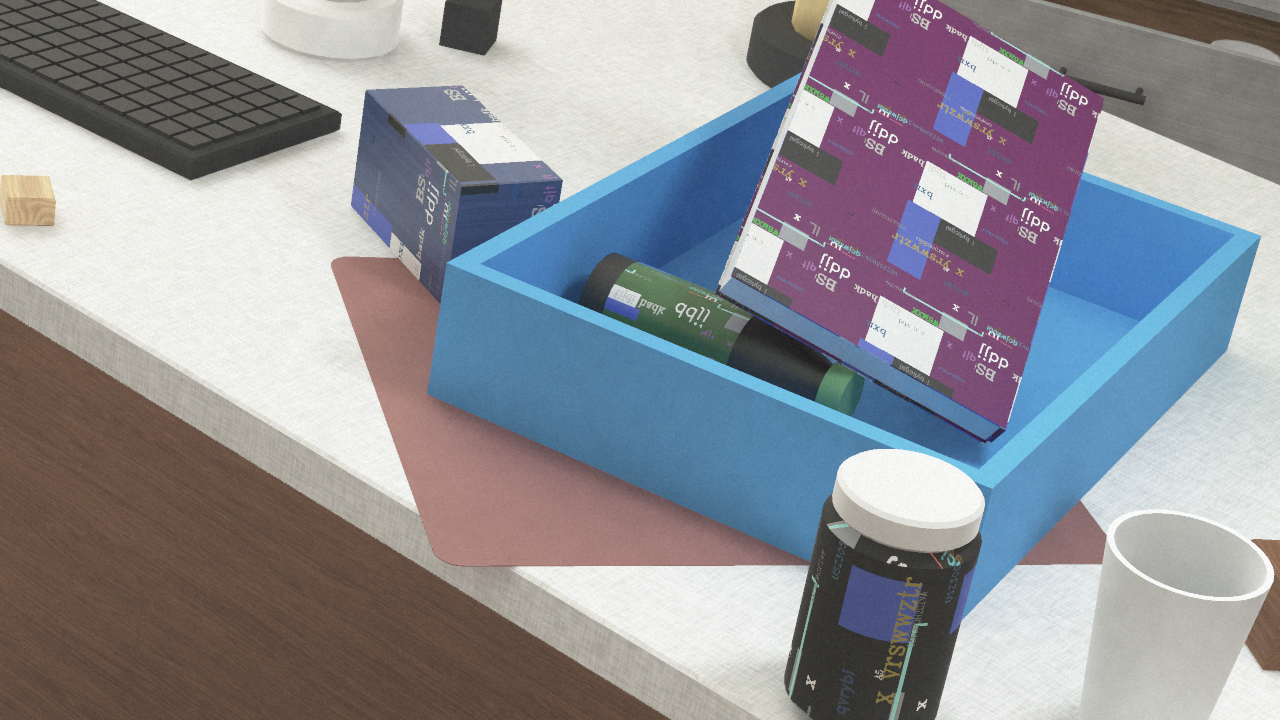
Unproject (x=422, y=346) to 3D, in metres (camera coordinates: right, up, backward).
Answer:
(-0.115, 0.007, -1.412)

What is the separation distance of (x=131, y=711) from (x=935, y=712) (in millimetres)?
1342

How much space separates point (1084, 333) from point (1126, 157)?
306 mm

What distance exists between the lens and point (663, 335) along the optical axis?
4.578 ft

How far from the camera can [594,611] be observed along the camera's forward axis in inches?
47.77

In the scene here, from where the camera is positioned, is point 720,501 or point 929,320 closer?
point 720,501

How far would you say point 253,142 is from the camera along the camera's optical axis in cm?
157.8

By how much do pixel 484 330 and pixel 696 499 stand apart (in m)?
0.137

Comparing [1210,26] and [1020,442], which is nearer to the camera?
[1020,442]

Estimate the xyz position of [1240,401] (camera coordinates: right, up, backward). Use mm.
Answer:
(340, -23, -1519)

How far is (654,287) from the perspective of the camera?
140.5 cm

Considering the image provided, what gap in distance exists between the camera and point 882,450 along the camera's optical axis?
115.4cm

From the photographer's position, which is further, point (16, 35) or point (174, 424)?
point (174, 424)

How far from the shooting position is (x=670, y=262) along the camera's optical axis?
1.548m

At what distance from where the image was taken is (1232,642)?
1.130 meters

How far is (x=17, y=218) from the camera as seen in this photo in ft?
4.776

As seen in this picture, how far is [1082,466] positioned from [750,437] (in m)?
0.192
